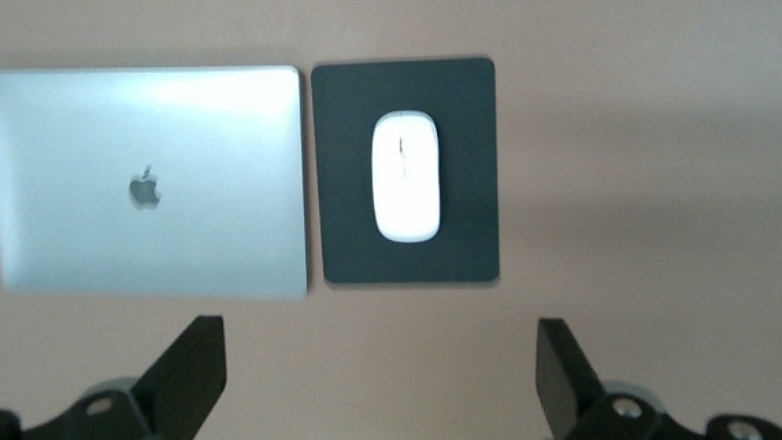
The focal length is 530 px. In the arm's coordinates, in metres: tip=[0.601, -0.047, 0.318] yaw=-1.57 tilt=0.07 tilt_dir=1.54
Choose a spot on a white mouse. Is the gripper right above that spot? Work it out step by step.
White mouse: pixel (404, 159)
Where the gripper would land: (425, 186)
Error right in the image ≈ -0.017 m
Error up in the image ≈ 0.024 m
Image right, in the arm's axes = (cos(yaw), sin(yaw)) = (cos(-1.57), sin(-1.57)) = (0.001, -1.000)
Image up, in the arm's axes = (-sin(yaw), cos(yaw)) = (1.000, 0.001)
Move = error right * image right + error up * image up = -0.017 * (0.001, -1.000) + 0.024 * (1.000, 0.001) = (0.024, 0.017) m
Target = tip + move = (0.601, -0.047) + (0.024, 0.017) = (0.625, -0.030) m
Distance to move = sqrt(0.024^2 + 0.017^2) = 0.029 m
Lined up (within 0.02 m)? 0.029 >= 0.02, so no
